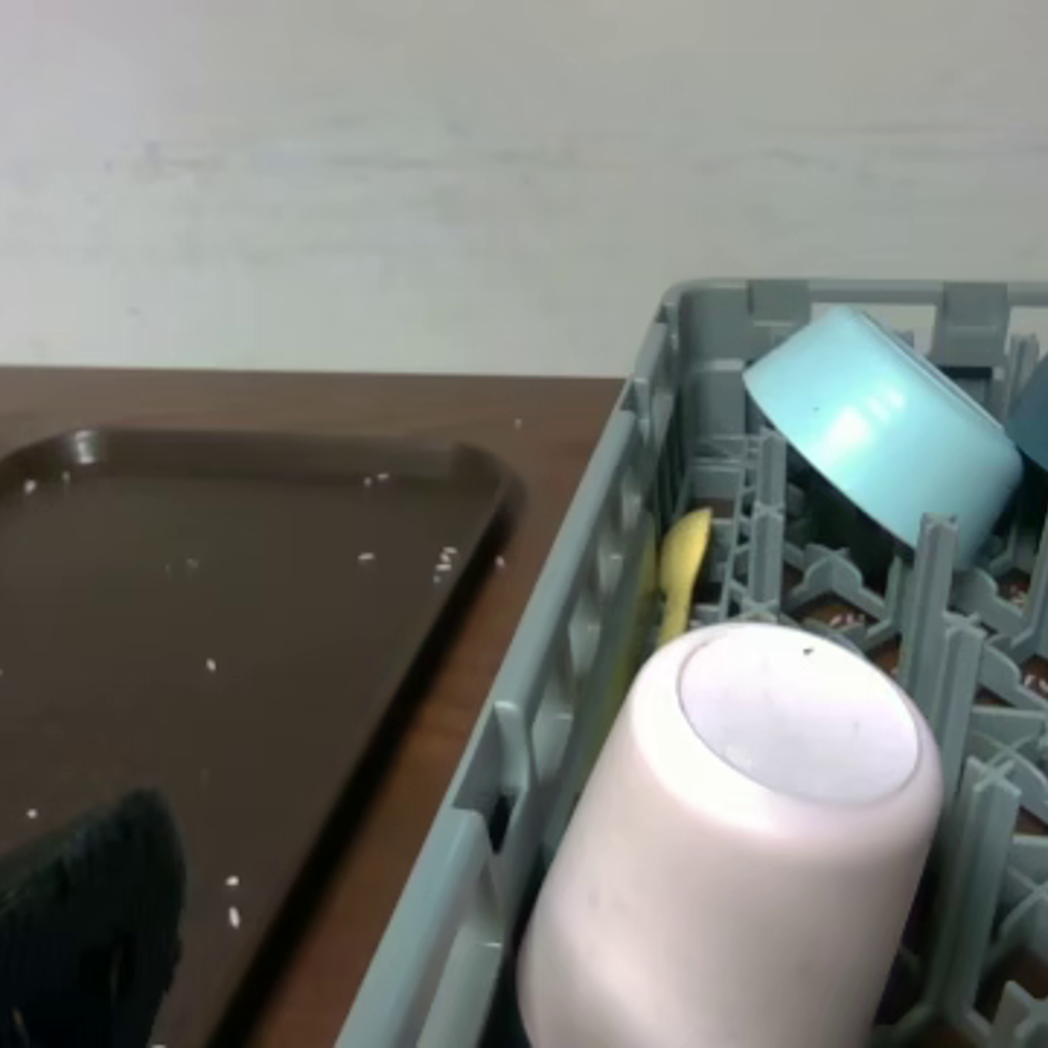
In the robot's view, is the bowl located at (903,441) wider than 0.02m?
Yes.
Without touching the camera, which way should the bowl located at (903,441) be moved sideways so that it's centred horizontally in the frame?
left
